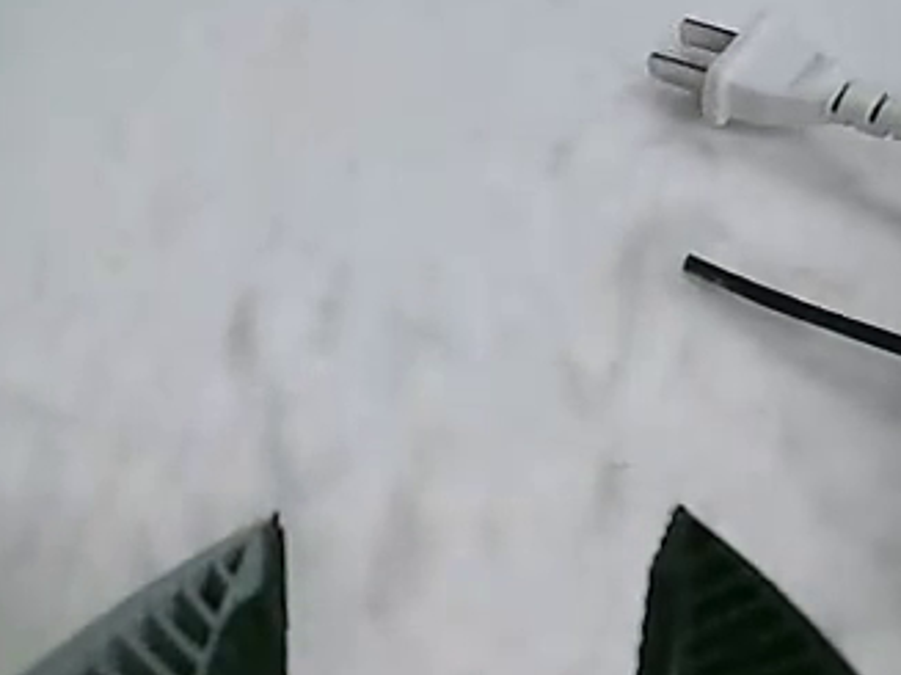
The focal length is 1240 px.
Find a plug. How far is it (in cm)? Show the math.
Location: (759, 75)
Edges: (778, 124), (785, 25)
Span in the image = √((785 − 778)² + (124 − 25)²) = 99 px
Real span ≈ 1.9 cm
Distance = focal length × real span ÷ span in the image = 1240 × 1.9 ÷ 99 = 23.8 cm
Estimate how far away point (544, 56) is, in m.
0.265
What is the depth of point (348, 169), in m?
0.254
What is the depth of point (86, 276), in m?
0.246
